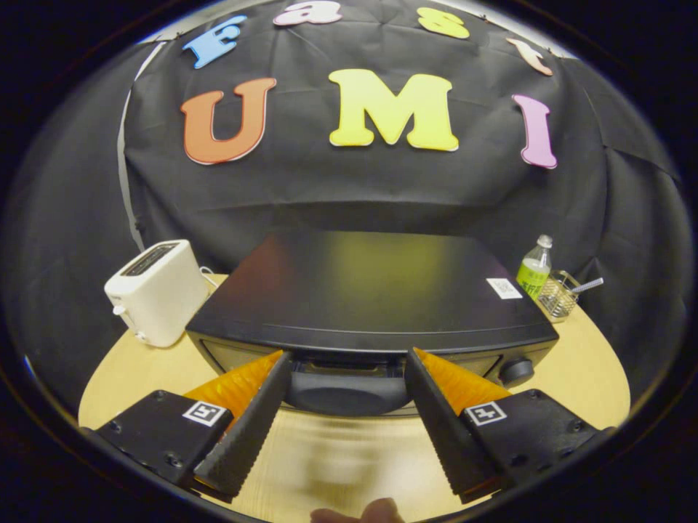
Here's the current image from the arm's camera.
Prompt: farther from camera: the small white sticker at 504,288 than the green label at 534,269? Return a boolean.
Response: false

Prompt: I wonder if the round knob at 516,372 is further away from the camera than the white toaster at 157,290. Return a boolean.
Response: false

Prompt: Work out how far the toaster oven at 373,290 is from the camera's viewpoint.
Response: 199 mm

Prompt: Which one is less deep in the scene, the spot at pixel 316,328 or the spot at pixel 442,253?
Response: the spot at pixel 316,328

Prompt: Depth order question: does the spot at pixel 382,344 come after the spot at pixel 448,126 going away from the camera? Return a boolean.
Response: false

